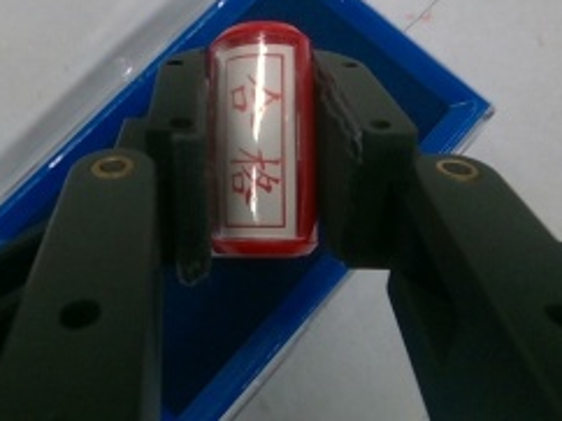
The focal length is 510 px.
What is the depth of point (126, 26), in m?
0.172
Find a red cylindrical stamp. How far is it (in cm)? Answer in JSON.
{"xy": [261, 140], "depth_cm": 10.1}
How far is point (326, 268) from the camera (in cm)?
13.8
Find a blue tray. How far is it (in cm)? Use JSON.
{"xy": [235, 317], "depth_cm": 13.7}
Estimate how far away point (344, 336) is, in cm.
14.9
